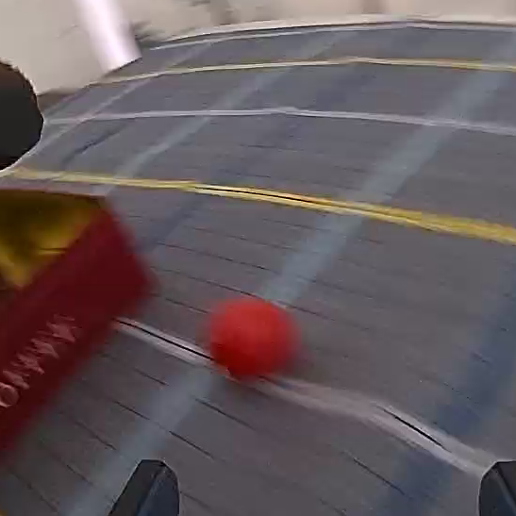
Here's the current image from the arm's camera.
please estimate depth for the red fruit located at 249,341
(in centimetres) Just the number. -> 20.4
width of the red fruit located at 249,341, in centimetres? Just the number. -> 3.1
